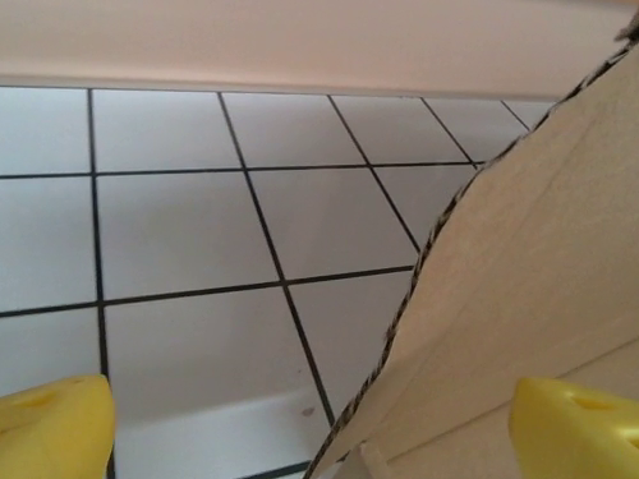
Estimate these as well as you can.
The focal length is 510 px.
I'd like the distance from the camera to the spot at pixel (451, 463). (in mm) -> about 247 mm
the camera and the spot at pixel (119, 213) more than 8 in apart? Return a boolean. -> true
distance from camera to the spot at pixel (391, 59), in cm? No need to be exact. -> about 49 cm
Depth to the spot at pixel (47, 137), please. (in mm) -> about 327 mm
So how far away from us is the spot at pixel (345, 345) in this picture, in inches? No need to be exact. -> about 11 in
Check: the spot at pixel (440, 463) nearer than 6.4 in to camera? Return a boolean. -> false
